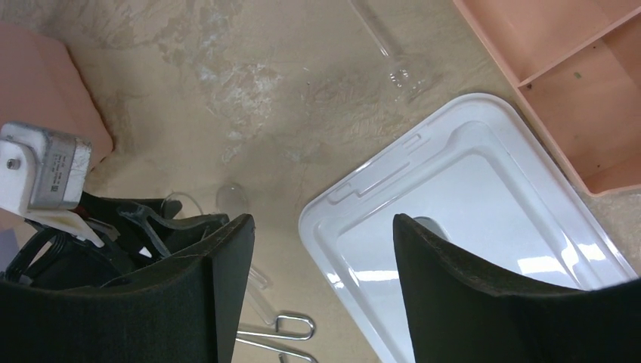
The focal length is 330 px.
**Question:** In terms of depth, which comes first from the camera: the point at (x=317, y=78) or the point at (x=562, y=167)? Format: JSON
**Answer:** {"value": "point at (x=562, y=167)"}

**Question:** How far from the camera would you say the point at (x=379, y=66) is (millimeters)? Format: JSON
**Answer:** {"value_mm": 276}

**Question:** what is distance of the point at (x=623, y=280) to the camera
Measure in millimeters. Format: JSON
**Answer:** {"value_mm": 222}

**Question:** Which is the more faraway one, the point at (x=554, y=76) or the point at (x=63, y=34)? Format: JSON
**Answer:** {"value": "point at (x=63, y=34)"}

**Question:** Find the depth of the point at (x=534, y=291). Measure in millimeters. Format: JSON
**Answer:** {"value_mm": 62}

